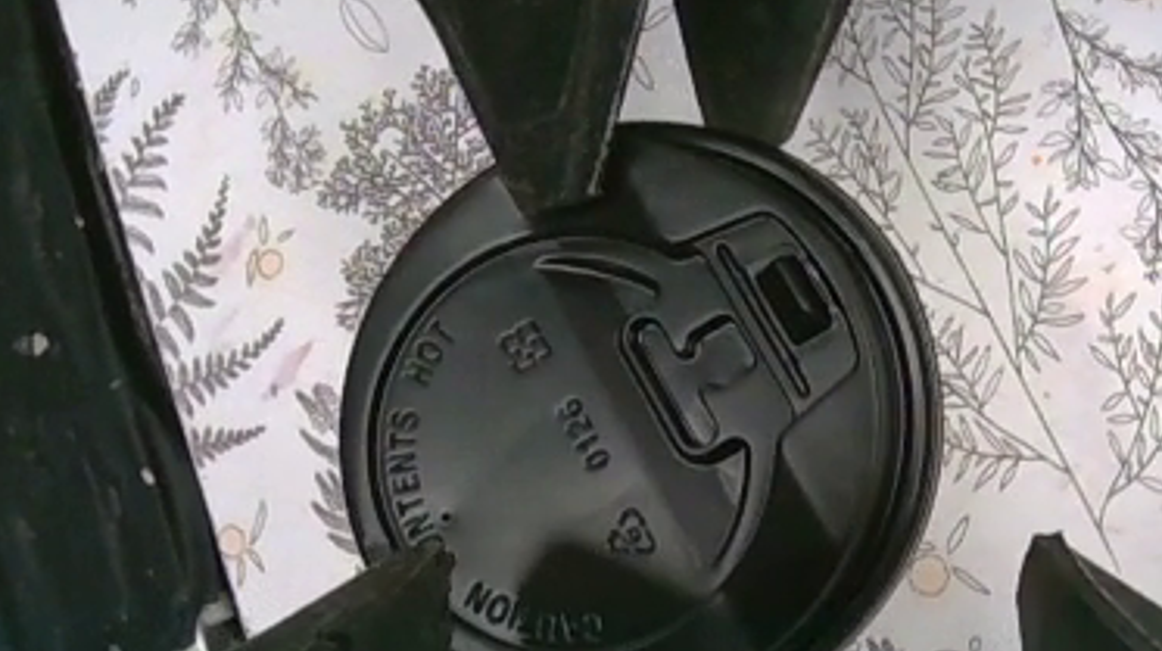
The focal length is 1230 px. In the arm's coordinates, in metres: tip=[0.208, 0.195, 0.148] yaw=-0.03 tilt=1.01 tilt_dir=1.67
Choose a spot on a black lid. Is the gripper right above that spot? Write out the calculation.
Black lid: at (640, 418)
Going straight down, the gripper lands at: (760, 575)
Error right in the image ≈ -0.016 m
Error up in the image ≈ 0.022 m
Image right, in the arm's axes = (cos(yaw), sin(yaw)) = (cos(-0.03), sin(-0.03)) = (1.000, -0.030)
Image up, in the arm's axes = (-sin(yaw), cos(yaw)) = (0.030, 1.000)
Move = error right × image right + error up × image up = -0.016 × (1.000, -0.030) + 0.022 × (0.030, 1.000) = (-0.015, 0.022) m
Goal = tip + move = (0.208, 0.195) + (-0.015, 0.022) = (0.193, 0.217) m
Distance to move = √((-0.015)² + 0.022²) = 0.027 m
Lined up (within 0.02 m)? 0.027 ≥ 0.02, so no
